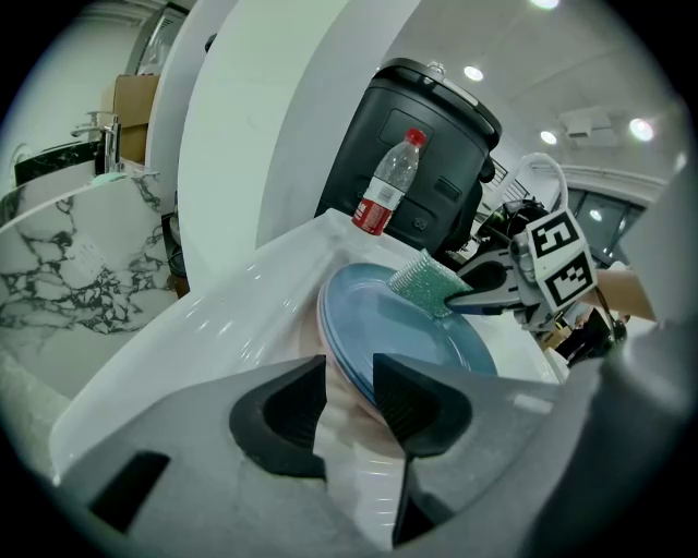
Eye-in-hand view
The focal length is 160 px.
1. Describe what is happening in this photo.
Two grippers are working over a glossy white basin, and the one on the right is holding a green sponge against a blue plate. A clear bottle with a red cap stands behind the plate, in front of a large black object. A marble-patterned surface and a metal faucet can be seen on the left.
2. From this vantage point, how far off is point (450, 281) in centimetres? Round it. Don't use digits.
twenty centimetres
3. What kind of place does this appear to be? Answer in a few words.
An indoor room with ceiling lights
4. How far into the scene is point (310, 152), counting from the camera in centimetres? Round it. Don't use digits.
twenty-three centimetres
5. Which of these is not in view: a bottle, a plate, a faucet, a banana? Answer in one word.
Banana
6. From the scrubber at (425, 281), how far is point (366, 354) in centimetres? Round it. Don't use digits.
thirteen centimetres
